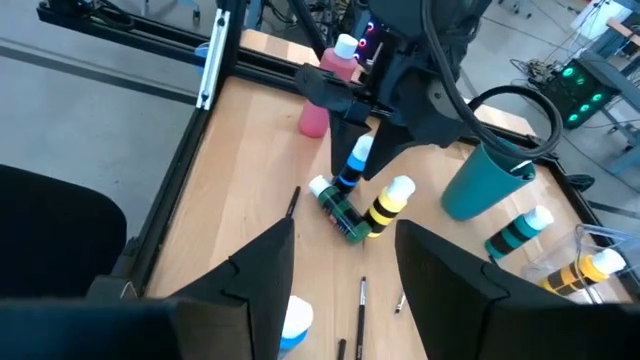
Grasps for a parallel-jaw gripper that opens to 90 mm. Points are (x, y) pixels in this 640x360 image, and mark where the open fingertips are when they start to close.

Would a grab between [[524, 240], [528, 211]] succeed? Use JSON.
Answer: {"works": true}

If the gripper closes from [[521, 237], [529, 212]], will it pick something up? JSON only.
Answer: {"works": true}

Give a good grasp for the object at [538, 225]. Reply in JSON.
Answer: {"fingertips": [[525, 209], [529, 243]]}

